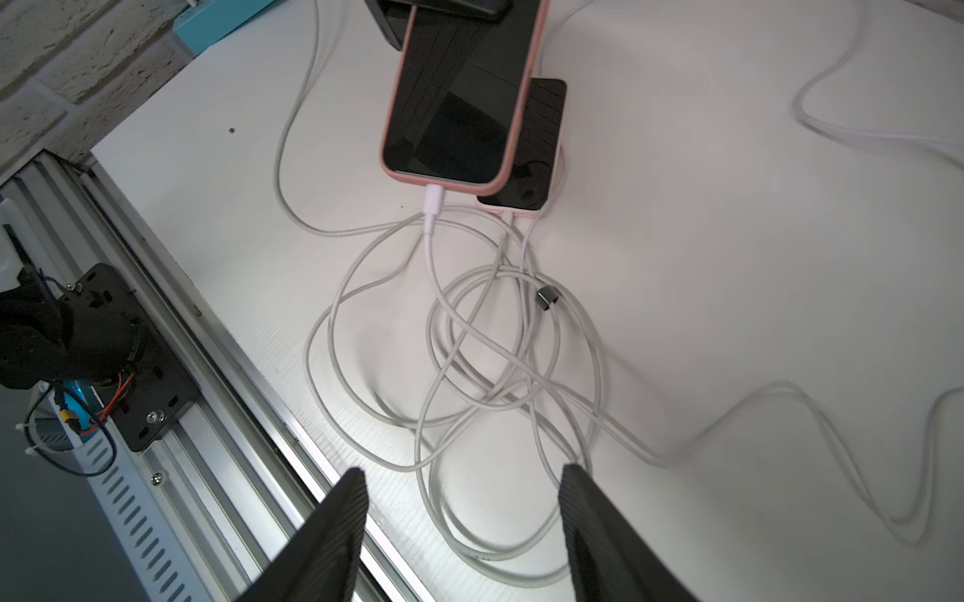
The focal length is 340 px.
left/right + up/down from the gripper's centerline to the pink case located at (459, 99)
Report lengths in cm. 0.5cm to the left, 9.4cm up
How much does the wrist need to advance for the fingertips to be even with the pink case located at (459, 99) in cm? around 13.3cm
